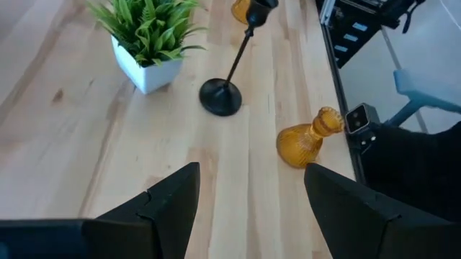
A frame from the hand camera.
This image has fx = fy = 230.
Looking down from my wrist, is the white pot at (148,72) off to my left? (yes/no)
Yes.
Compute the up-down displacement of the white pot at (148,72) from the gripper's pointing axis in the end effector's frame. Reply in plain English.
Offset is 1.1 inches up.
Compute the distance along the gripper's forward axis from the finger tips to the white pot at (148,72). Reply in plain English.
Estimated 7.5 inches.
